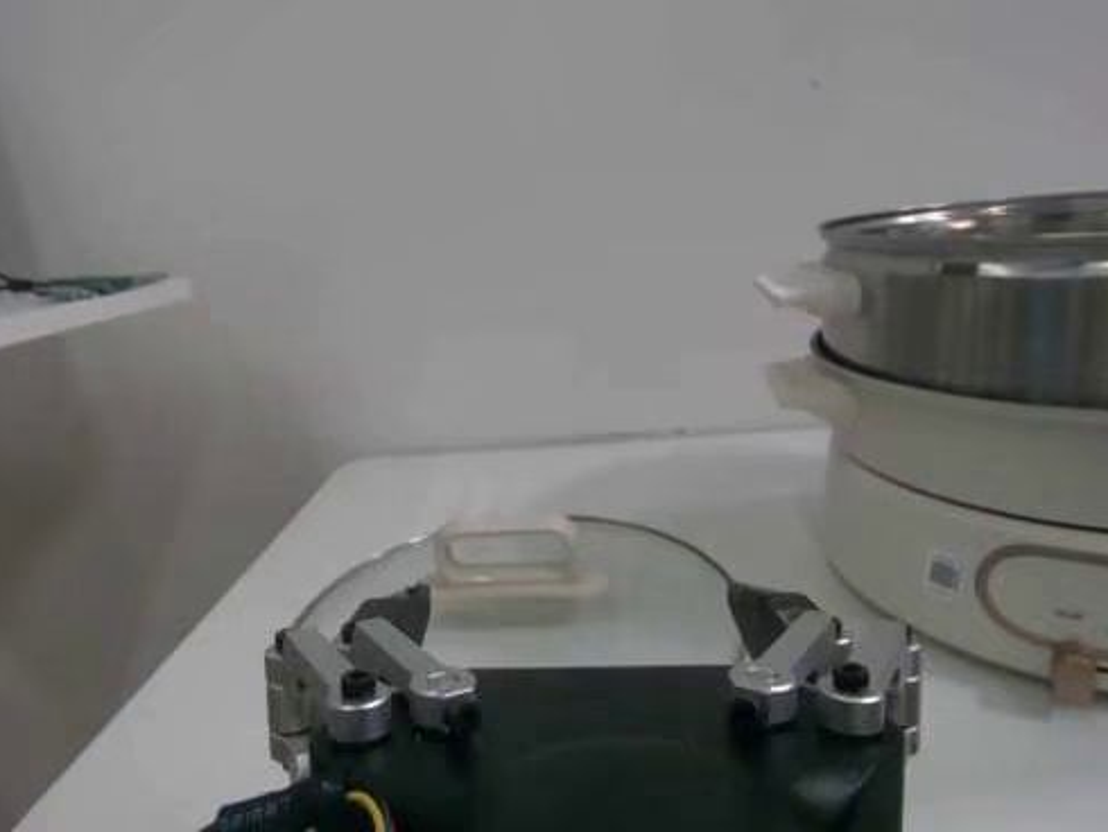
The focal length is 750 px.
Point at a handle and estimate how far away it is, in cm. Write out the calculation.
Position in the image: (819, 290)
Edge pixels: (760, 290), (860, 290)
Size in the image = 860 - 760 = 100 px
Real size: about 5.4 cm
Distance from the camera = focal length * real size / size in the image = 750 * 5.4 / 100 = 40.5 cm
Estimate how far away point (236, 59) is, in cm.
70.9
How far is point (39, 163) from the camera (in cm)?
75.8
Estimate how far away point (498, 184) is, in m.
0.721
